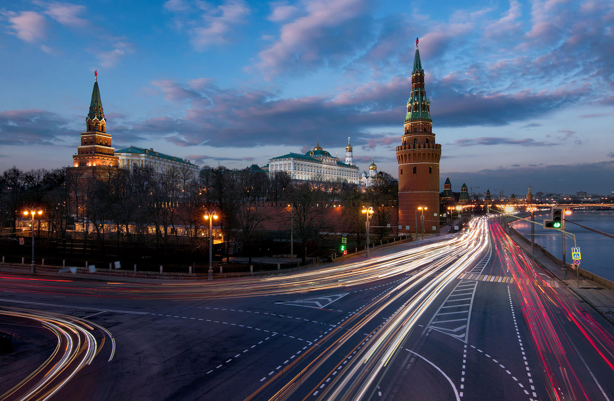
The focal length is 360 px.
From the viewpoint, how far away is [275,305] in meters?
19.2

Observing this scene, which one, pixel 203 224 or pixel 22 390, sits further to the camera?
pixel 203 224

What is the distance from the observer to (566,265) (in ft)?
105

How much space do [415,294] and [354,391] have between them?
12060mm

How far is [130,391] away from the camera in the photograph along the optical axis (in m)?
10.2

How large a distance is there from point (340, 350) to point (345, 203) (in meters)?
45.9

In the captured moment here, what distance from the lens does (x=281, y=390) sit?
998cm

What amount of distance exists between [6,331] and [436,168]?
59115 millimetres

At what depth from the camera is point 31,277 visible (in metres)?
29.4

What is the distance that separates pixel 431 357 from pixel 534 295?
41.6 feet

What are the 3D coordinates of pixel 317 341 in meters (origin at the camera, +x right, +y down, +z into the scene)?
(0.40, 5.42, 13.74)

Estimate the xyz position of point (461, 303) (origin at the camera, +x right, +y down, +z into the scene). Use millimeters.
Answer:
(8270, 5528, 19094)

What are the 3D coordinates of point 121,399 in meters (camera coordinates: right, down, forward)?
(-5.14, 5.50, 9.84)

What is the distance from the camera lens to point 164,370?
11586mm

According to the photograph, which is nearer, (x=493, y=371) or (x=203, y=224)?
(x=493, y=371)

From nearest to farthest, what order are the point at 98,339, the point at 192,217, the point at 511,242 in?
the point at 98,339
the point at 192,217
the point at 511,242

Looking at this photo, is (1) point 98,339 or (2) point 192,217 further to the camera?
(2) point 192,217

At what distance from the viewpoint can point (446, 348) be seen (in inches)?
514

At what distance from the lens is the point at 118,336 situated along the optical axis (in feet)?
48.3

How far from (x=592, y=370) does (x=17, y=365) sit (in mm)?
18987

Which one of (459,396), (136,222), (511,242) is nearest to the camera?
(459,396)

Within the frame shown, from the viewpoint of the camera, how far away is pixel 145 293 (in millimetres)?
23062

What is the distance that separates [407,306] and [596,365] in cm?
797
